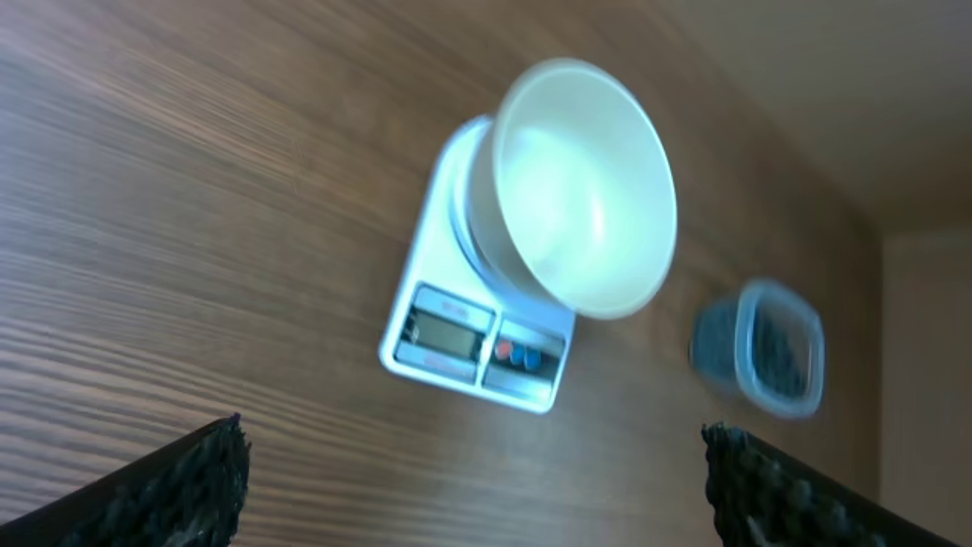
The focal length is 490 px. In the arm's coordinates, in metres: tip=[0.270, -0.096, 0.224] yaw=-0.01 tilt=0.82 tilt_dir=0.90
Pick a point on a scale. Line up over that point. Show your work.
Scale: pixel (477, 336)
Spot straight below the gripper: (264, 382)
Offset right in the picture ≈ 0.138 m
Offset up in the picture ≈ 0.030 m
Picture right, in the arm's axes = (cos(yaw), sin(yaw)) = (cos(-0.01), sin(-0.01)) = (1.000, -0.010)
Picture up, in the arm's axes = (-sin(yaw), cos(yaw)) = (0.010, 1.000)
Move = offset right · picture right + offset up · picture up = 0.138 · (1.000, -0.010) + 0.030 · (0.010, 1.000) = (0.138, 0.029) m
Target = tip + move = (0.270, -0.096) + (0.138, 0.029) = (0.408, -0.067) m
Length of the move = √(0.138² + 0.029²) = 0.141 m
Lined up before the move (within 0.02 m)? 0.141 ≥ 0.02, so no
